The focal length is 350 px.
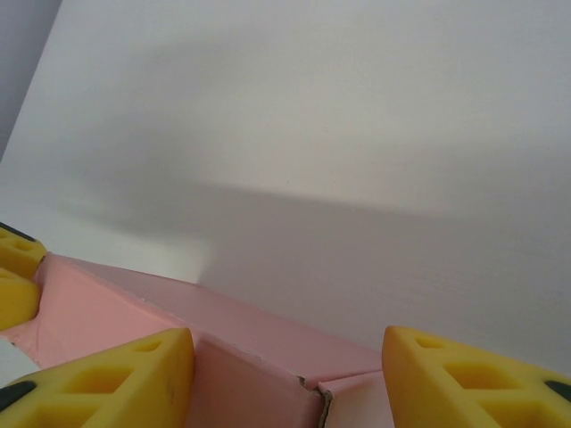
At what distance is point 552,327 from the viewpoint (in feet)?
0.431

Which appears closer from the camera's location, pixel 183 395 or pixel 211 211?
pixel 183 395

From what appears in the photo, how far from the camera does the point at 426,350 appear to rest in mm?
76

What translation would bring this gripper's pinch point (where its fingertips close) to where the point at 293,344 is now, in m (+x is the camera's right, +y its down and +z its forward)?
(0.001, 0.008, 0.022)

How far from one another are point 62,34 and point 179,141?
1.323ft

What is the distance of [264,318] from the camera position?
6.49 inches

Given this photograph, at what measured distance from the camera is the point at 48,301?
0.146 meters

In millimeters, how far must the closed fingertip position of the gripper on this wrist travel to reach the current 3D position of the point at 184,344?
28

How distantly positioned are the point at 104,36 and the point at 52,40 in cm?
18.3

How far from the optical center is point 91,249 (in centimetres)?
32.3

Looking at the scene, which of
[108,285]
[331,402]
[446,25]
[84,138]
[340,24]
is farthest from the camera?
[84,138]

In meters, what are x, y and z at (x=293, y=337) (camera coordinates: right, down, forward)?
(0.002, 0.047, 0.133)

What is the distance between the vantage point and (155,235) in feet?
0.905

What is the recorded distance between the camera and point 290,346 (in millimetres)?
110

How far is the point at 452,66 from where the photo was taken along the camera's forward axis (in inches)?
7.05

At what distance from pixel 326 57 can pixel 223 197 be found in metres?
0.117

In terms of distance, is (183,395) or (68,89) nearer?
(183,395)

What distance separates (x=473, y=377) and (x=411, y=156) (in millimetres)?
127

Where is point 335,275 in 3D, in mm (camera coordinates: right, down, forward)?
(25, 33, 185)

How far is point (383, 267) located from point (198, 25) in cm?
28.3

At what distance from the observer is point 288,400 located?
7.5 centimetres

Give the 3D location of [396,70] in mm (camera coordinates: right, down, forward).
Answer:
(62, -81, 196)

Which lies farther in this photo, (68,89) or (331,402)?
(68,89)

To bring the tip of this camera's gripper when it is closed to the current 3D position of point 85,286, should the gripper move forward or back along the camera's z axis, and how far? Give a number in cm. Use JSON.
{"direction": "forward", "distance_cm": 3.8}

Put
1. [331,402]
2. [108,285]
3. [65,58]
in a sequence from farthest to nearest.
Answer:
[65,58] > [108,285] > [331,402]

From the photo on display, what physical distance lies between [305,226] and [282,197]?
26 mm

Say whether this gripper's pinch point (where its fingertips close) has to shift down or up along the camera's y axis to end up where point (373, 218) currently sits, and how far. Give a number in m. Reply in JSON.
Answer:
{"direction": "up", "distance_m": 0.033}
